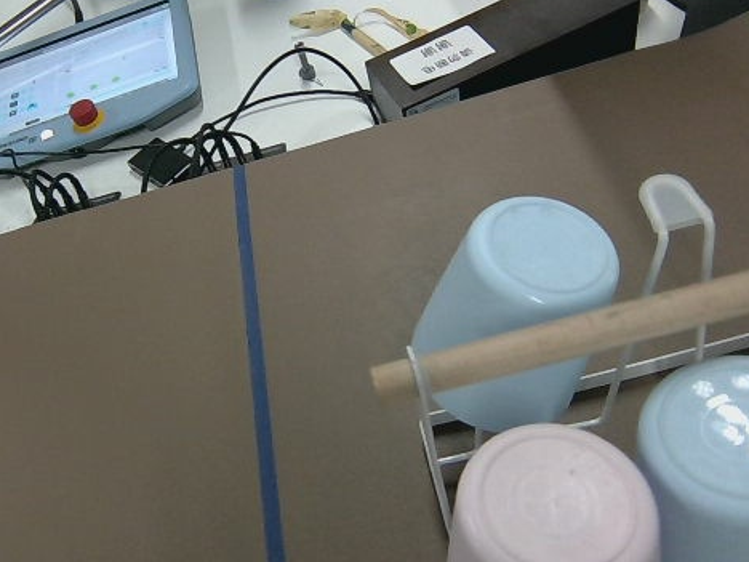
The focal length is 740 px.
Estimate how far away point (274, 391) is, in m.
0.458
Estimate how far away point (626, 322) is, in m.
0.235
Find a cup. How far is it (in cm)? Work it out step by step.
Location: (554, 538)
Endpoints: (450, 537), (658, 537)
Span in the image = 658 - 450 = 208 px
Real span: about 5.9 cm
Distance from the camera = focal length * real span / span in the image = 740 * 5.9 / 208 = 21.0 cm
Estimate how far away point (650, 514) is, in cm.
21.2
